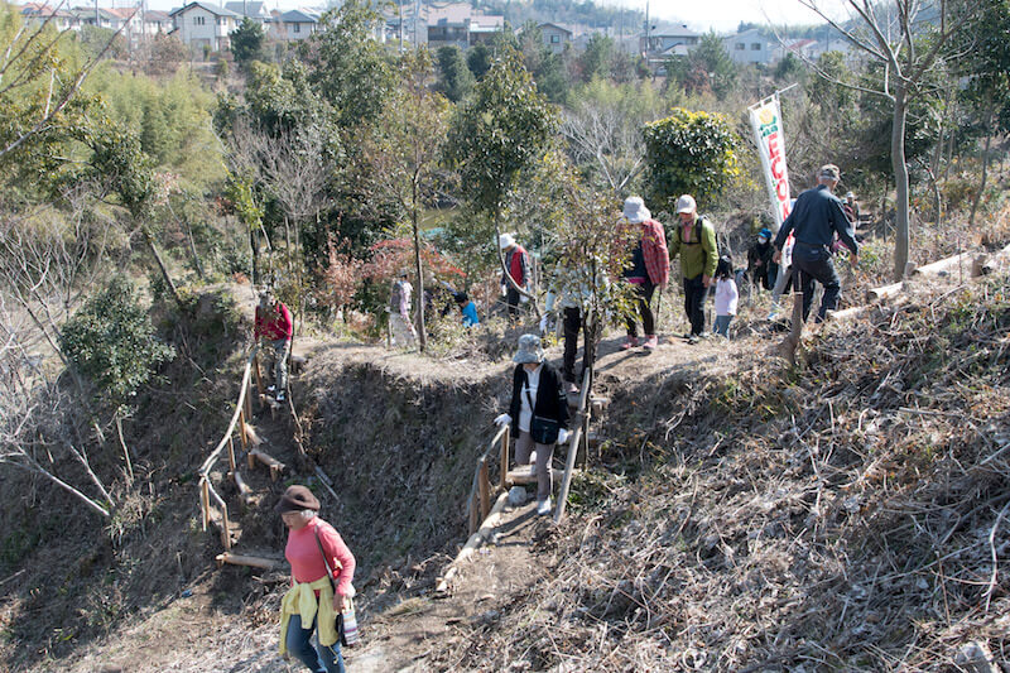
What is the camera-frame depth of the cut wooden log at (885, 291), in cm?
620.9
